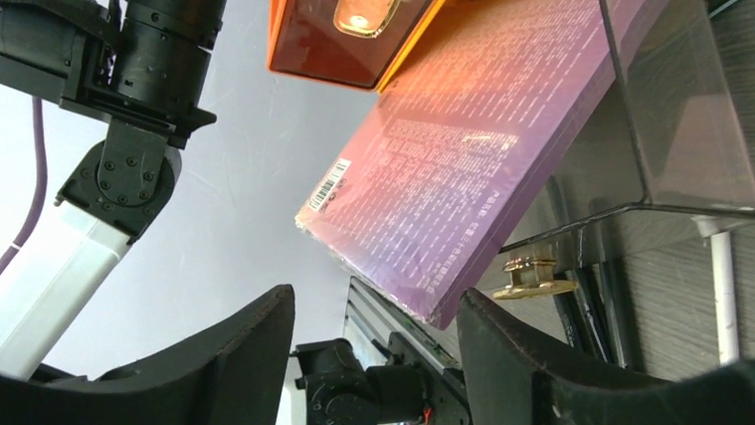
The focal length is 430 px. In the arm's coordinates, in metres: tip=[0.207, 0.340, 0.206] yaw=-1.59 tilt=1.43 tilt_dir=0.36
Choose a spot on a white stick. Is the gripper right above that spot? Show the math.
White stick: pixel (722, 248)
Spot straight below the gripper: (444, 301)
Offset right in the picture ≈ 0.009 m
Offset up in the picture ≈ 0.035 m
Picture right, in the arm's axes = (cos(yaw), sin(yaw)) = (cos(-1.59), sin(-1.59)) = (-0.019, -1.000)
Picture up, in the arm's axes = (-sin(yaw), cos(yaw)) = (1.000, -0.019)
Move = offset right · picture right + offset up · picture up = 0.009 · (-0.019, -1.000) + 0.035 · (1.000, -0.019) = (0.035, -0.010) m
Target = tip + move = (0.207, 0.340) + (0.035, -0.010) = (0.242, 0.330) m
Distance to move = √(0.035² + (-0.010)²) = 0.036 m
Lined up (within 0.02 m)? 0.036 ≥ 0.02, so no
